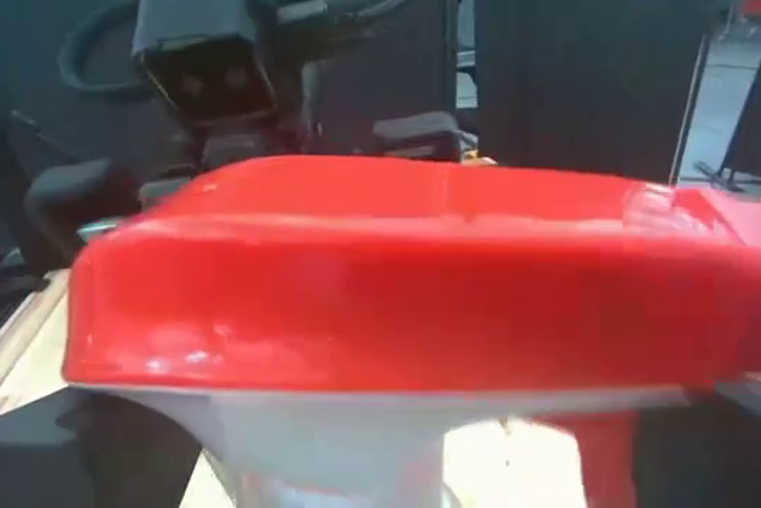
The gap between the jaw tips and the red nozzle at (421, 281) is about 4.4 centimetres.
